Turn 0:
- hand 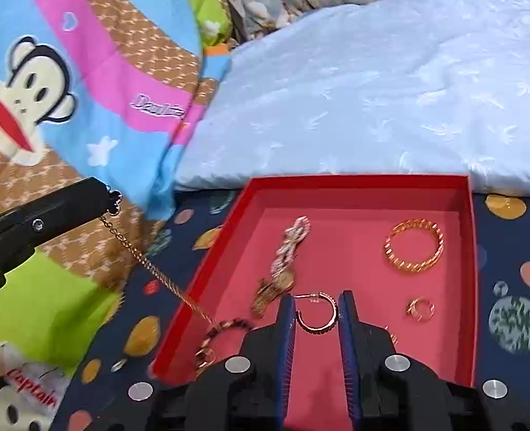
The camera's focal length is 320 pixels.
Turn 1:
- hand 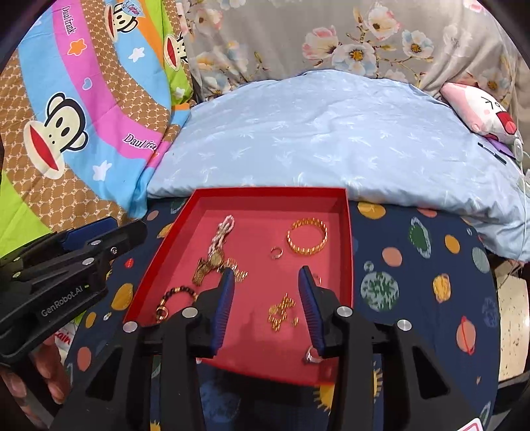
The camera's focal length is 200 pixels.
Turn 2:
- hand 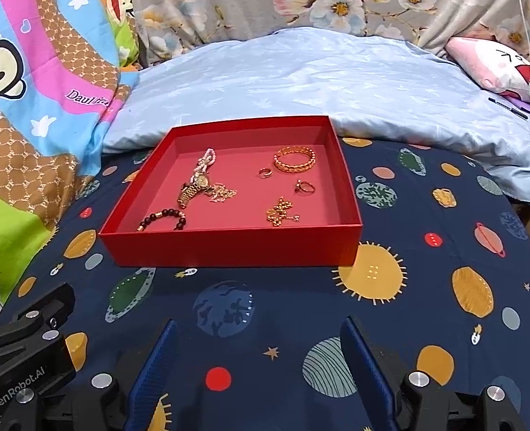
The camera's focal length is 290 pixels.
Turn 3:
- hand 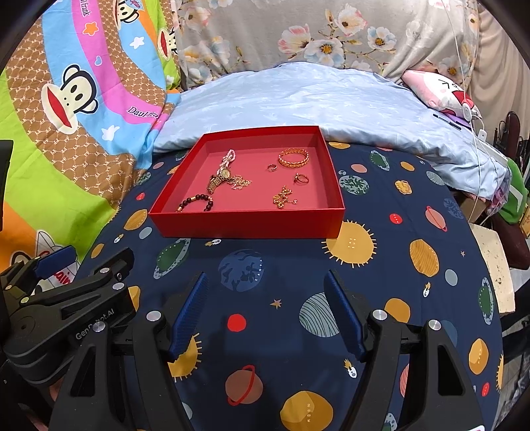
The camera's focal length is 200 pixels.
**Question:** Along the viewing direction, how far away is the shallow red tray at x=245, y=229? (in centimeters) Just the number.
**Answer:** 24.1

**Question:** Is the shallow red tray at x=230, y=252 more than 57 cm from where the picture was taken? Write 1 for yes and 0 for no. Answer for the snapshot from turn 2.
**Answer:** 0

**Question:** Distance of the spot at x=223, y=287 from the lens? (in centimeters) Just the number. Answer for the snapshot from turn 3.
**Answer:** 21.6

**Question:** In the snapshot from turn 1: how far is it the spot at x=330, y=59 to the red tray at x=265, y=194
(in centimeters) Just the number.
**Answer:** 88.2

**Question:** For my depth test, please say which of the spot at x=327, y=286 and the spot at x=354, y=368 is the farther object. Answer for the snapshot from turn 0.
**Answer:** spot at x=327, y=286

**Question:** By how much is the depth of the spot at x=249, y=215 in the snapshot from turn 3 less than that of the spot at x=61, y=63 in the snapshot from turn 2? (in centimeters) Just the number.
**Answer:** 28.8

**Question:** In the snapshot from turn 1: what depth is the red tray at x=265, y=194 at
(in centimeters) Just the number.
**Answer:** 30.9

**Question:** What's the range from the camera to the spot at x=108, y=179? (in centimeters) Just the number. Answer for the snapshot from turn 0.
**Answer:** 47.1

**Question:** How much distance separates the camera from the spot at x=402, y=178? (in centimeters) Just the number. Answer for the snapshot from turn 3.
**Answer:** 31.6

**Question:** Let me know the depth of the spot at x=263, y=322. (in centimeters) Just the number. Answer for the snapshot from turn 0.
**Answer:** 29.0

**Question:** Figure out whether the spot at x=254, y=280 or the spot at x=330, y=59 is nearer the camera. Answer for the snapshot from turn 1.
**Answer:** spot at x=254, y=280

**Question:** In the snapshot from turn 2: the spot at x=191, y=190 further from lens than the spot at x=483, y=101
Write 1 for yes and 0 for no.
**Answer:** 0

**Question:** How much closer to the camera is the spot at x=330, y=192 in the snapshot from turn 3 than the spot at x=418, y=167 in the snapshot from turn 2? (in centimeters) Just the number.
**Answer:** 9.8

